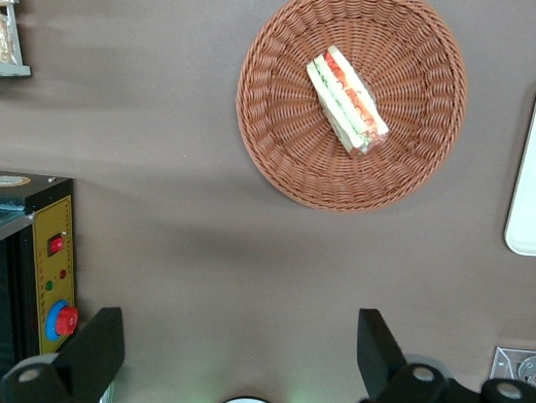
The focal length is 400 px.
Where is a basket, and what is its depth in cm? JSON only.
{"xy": [399, 46], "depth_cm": 53.6}
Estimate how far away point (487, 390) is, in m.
0.096
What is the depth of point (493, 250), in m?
0.611
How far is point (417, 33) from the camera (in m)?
0.511
